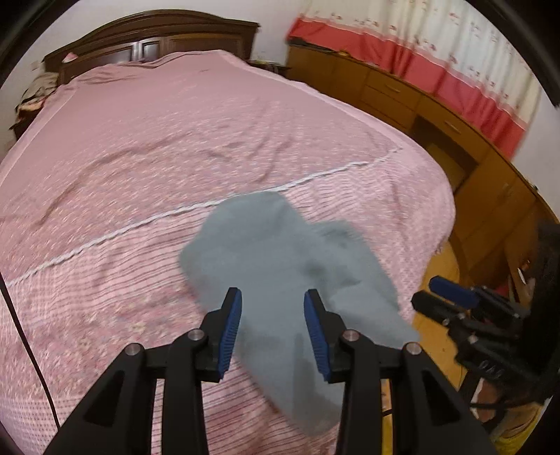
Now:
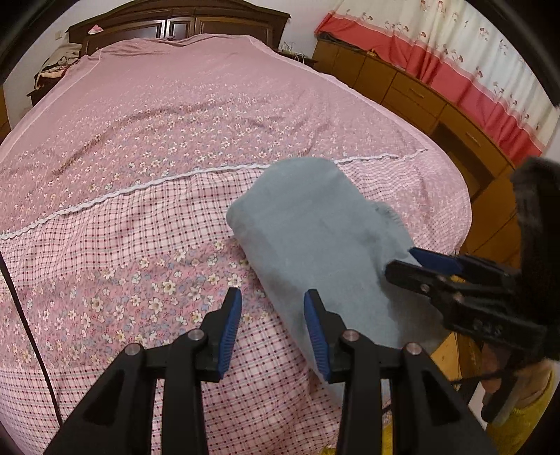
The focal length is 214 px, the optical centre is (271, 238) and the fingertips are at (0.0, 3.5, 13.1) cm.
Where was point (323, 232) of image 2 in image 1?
[269, 267]
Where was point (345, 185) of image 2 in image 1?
[290, 216]
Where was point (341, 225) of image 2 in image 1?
[286, 258]
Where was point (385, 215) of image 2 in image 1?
[341, 236]
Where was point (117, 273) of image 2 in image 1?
[98, 317]
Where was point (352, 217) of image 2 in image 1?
[297, 249]
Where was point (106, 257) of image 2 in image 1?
[87, 303]
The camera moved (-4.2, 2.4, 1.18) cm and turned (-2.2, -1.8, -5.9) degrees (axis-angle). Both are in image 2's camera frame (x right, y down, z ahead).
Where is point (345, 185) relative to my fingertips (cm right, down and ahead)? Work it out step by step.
Match in image 1: (290, 216)
Lens distortion: too large to triangulate
Depth ≈ 18.7 cm
Right of the camera ≈ 7.0 cm
Down from the camera ≈ -5.0 cm
Offset = (right, down, depth) - fingertips = (7.0, -5.0, 18.7) - (0.0, 3.5, 13.1) = (7.0, -8.5, 5.6) cm
Between the fingers? no
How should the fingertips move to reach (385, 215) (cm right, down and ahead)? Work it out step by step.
Match in image 1: (341, 236)
Lens distortion: too large to triangulate
Depth ≈ 22.6 cm
Right of the camera ≈ 13.4 cm
Down from the camera ≈ -2.8 cm
Offset = (right, down, depth) - fingertips = (13.4, -2.8, 22.6) - (0.0, 3.5, 13.1) = (13.4, -6.3, 9.5) cm
Between the fingers? no
